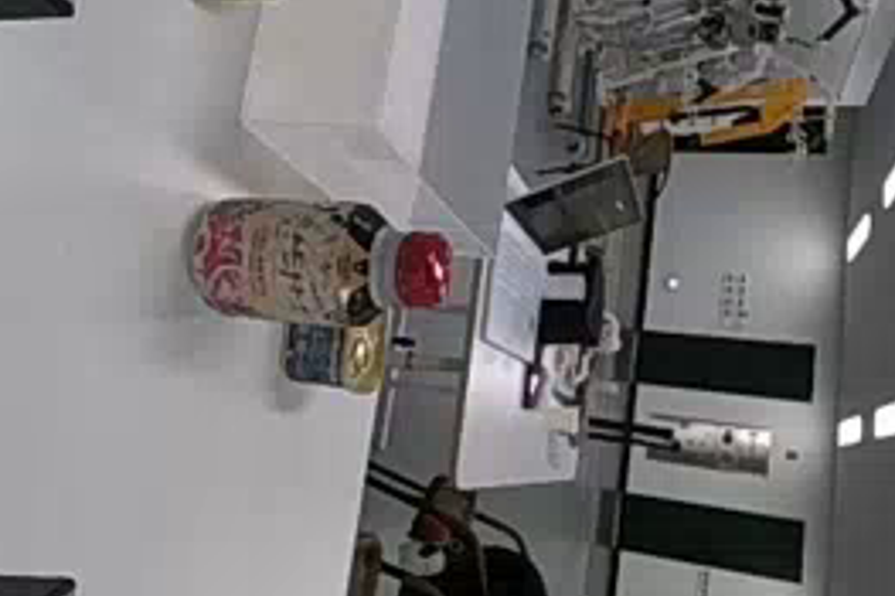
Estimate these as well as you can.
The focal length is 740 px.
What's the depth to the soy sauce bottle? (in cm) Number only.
35.5
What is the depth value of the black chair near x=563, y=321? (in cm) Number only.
162.0
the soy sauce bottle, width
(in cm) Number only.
5.7
